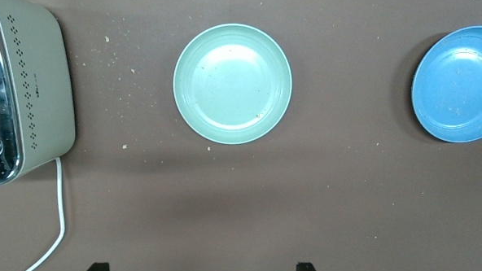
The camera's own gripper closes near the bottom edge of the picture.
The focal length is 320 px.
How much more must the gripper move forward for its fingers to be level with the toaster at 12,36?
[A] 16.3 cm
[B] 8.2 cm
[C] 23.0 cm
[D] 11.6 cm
[C]
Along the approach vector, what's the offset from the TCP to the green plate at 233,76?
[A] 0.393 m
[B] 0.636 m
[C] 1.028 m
[A]
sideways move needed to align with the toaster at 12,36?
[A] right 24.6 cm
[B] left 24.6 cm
[B]
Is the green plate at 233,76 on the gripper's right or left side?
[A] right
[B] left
[A]
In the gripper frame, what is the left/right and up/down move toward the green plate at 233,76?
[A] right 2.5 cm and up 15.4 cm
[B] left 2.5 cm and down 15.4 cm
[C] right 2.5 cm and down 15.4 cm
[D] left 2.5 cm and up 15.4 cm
[A]
